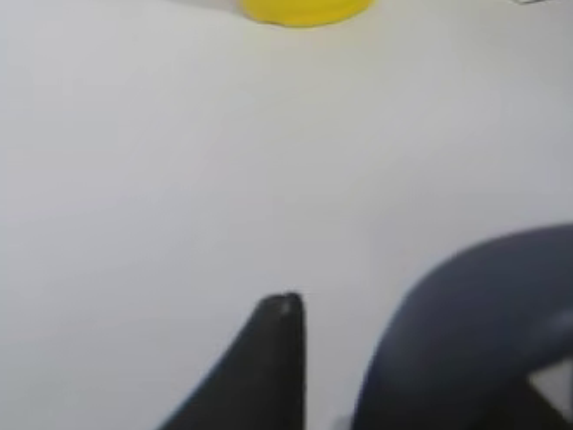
The distance between the lens and the surface at (433, 163) is 21.3 centimeters.
Measured from the camera, the surface at (563, 47) sits behind the surface at (358, 299) by 7.7 centimeters.
From the surface at (202, 118) to the surface at (433, 163) it is 6.8 centimeters.
When the surface at (136, 21) and the surface at (434, 302) are compared by camera distance, the farther is the surface at (136, 21).
The segment joining the surface at (358, 299) and the surface at (136, 21) has a length of 16.0 centimeters.
Taking depth into account, the surface at (563, 47) and the surface at (434, 302) are 19.5 centimeters apart.
The surface at (441, 96) lies at roughly 23.8 centimeters from the camera.
